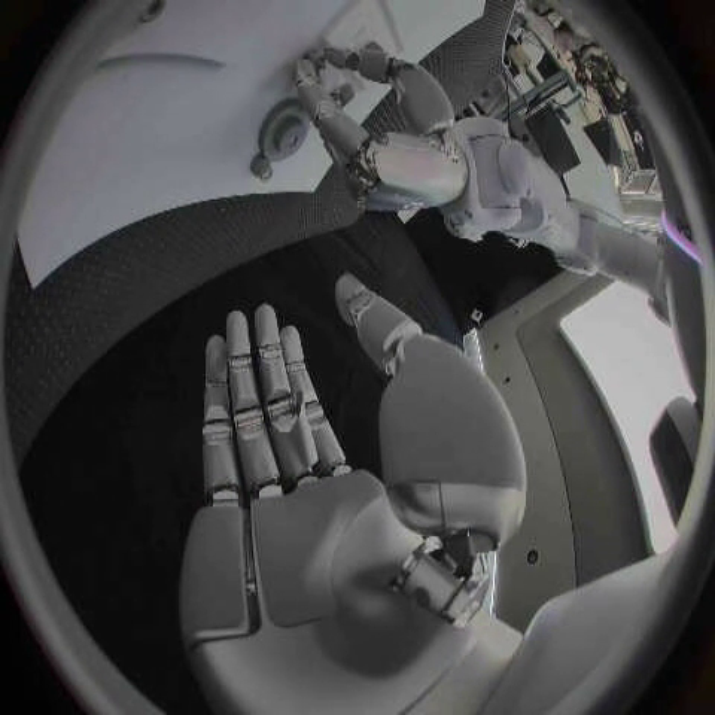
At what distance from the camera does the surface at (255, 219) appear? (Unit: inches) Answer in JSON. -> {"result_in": 9.8}
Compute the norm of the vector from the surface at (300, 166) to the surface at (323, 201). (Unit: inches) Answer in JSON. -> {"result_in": 6.5}
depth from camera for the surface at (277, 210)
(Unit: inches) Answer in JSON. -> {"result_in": 10.9}
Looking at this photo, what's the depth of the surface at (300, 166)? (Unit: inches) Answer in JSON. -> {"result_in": 8.8}
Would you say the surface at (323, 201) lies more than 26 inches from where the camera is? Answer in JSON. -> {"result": false}
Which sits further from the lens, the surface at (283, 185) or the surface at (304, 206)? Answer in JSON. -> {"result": "surface at (304, 206)"}
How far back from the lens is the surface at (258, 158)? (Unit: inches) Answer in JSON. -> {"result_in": 6.1}
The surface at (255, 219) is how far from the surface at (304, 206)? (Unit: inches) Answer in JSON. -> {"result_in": 4.7}
